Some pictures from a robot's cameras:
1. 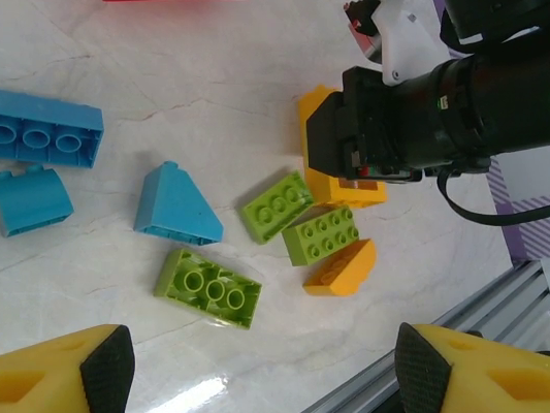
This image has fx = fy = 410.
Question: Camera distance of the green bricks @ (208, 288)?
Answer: 26.8 cm

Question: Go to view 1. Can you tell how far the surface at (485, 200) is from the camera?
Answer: 53.6 cm

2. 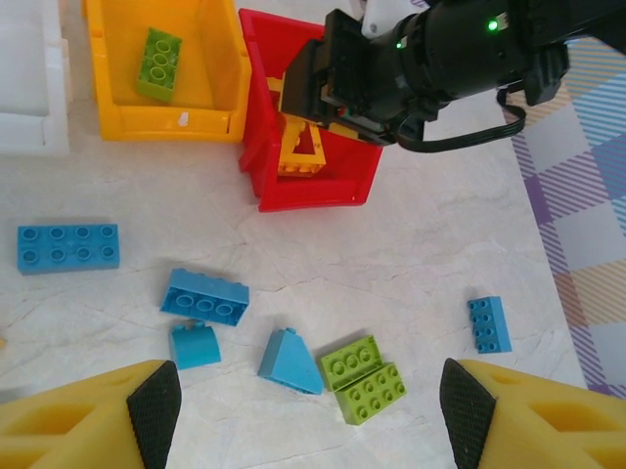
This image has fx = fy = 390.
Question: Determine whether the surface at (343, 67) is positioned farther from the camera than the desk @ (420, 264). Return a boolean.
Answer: false

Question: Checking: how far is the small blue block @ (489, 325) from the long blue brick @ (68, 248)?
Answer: 42.9 cm

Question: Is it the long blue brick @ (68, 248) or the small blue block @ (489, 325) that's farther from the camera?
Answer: the small blue block

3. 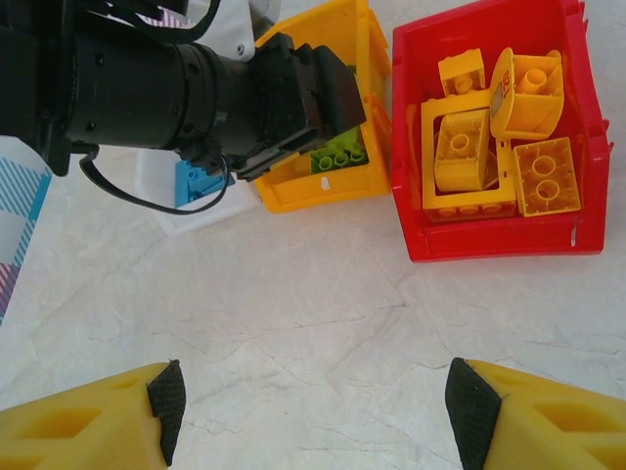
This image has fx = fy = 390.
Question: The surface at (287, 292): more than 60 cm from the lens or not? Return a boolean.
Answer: false

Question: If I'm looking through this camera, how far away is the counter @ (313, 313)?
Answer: 34.8 cm

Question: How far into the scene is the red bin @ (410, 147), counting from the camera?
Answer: 28.1 cm

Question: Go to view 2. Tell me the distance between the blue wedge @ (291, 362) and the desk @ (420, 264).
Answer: 21.7 cm

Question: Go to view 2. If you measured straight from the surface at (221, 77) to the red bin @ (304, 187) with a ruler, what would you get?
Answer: 13.4 cm

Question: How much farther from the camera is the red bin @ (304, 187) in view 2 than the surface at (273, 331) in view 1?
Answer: 5.1 cm

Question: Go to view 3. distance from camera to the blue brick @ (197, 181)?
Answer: 42.5 cm

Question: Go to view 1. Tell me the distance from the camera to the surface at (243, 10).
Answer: 34.2 cm

